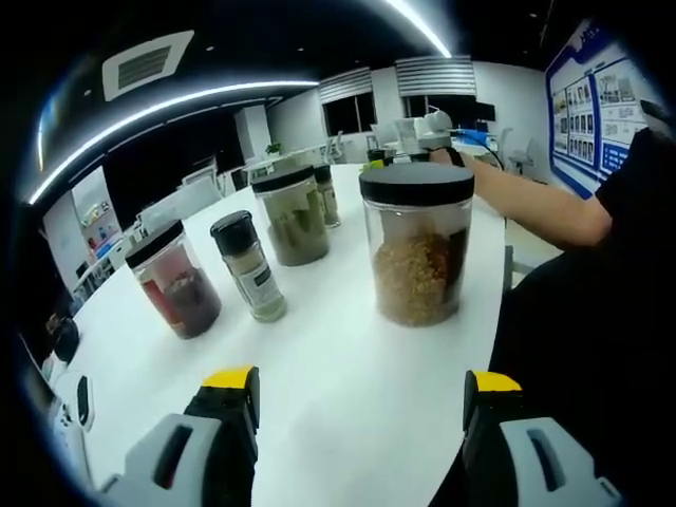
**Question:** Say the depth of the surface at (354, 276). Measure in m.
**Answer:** 0.256 m

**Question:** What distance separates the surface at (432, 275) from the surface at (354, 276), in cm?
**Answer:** 11.9 cm

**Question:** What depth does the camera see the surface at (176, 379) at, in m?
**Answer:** 0.155 m

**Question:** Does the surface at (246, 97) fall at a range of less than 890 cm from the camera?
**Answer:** yes

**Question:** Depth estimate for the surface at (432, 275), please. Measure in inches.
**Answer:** 5.9 in

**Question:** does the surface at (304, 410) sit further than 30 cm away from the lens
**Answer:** no

